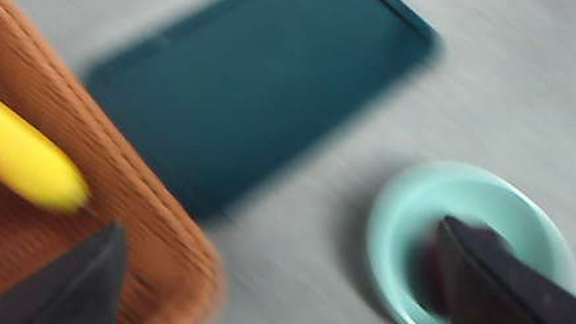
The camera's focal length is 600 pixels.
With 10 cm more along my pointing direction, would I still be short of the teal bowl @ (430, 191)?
Yes.
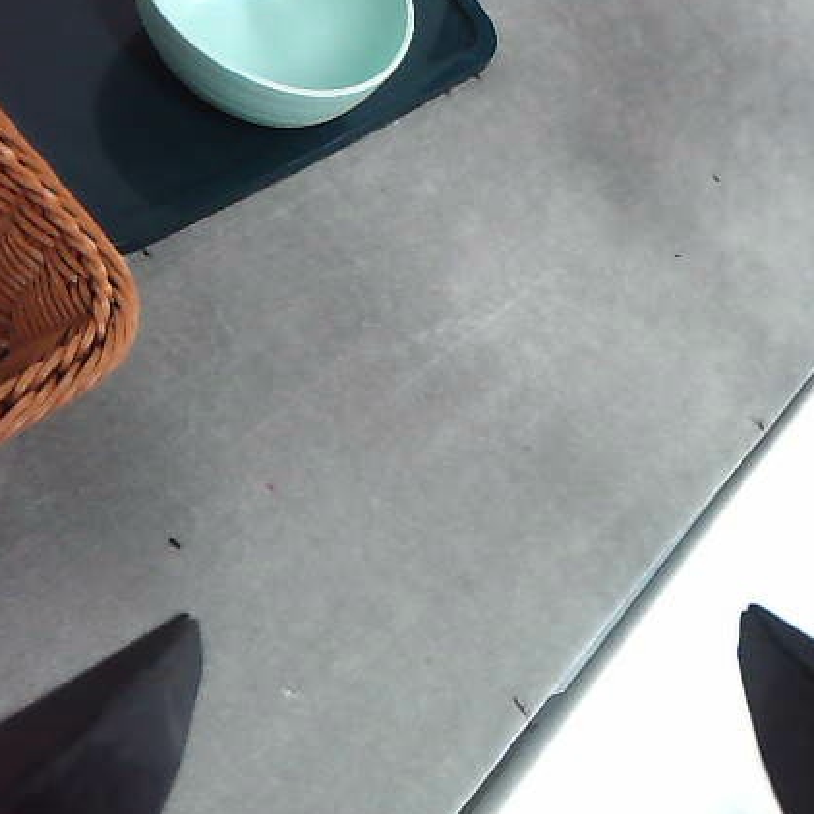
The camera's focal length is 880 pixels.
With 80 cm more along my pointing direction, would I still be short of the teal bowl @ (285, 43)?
No.
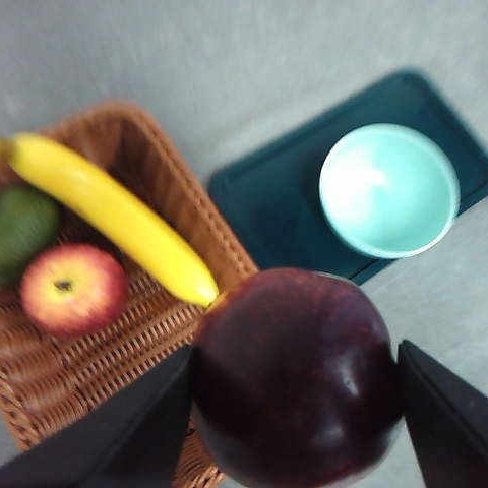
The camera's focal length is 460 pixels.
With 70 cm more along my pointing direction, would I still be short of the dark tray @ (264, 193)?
No.
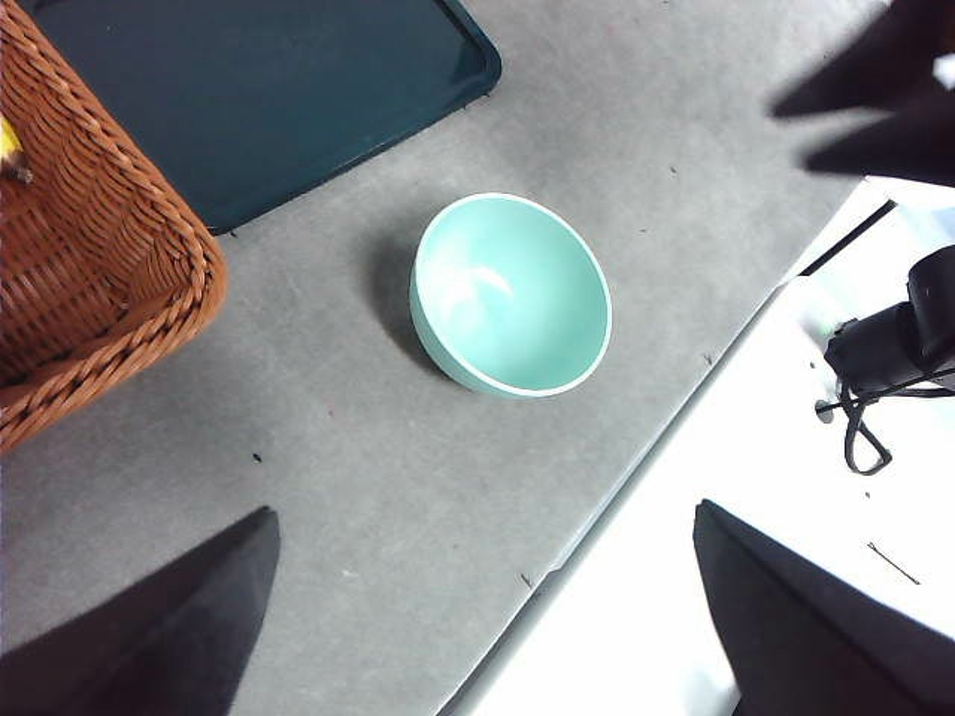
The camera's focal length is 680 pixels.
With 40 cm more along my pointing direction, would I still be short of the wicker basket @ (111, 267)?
No.
